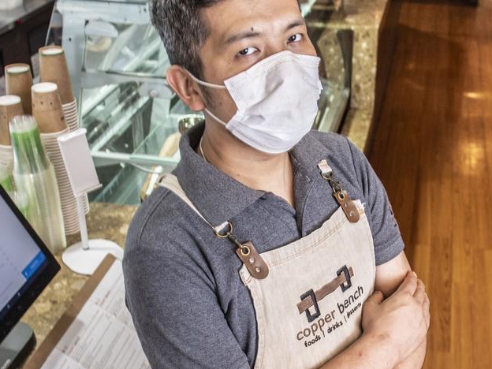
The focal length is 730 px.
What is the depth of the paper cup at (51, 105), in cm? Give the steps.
Edge pixels: (40, 82), (53, 134)
Actual size: about 13.3 cm
Size in the image = sqrt((53 - 40)^2 + (134 - 82)^2) = 54 px
Distance = focal length * actual size / size in the image = 730 * 13.3 / 54 = 179.8 cm
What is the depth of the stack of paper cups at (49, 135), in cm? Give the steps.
Edge pixels: (38, 82), (78, 232)
Actual size: about 38.8 cm
Size in the image = sqrt((78 - 38)^2 + (232 - 82)^2) = 155 px
Distance = focal length * actual size / size in the image = 730 * 38.8 / 155 = 182.7 cm
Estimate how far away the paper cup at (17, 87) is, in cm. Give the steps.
Edge pixels: (21, 63), (25, 113)
Actual size: about 13.1 cm
Size in the image = sqrt((25 - 21)^2 + (113 - 63)^2) = 50 px
Distance = focal length * actual size / size in the image = 730 * 13.1 / 50 = 191.3 cm
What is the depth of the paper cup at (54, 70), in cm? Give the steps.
Edge pixels: (52, 45), (63, 103)
Actual size: about 15.6 cm
Size in the image = sqrt((63 - 52)^2 + (103 - 45)^2) = 59 px
Distance = focal length * actual size / size in the image = 730 * 15.6 / 59 = 193.0 cm
